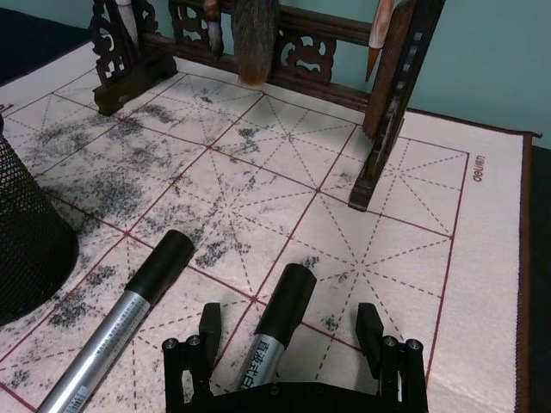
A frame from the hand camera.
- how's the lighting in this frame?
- A bit dim, but objects are clear.
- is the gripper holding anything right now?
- No, the jaws are open and don't appear to be gripping anything, though a marker lies between them.
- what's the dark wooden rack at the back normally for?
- It's for hanging brushes, such as calligraphy brushes, when they're not in use.
- How far from the camera would you say the marker seen at column 283, row 297 is?
- 18.6 centimeters
- What's the depth of pixel column 465, row 132 in this frame?
- 30.8 centimeters
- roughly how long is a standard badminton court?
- A standard badminton court is 13.4 metres long.
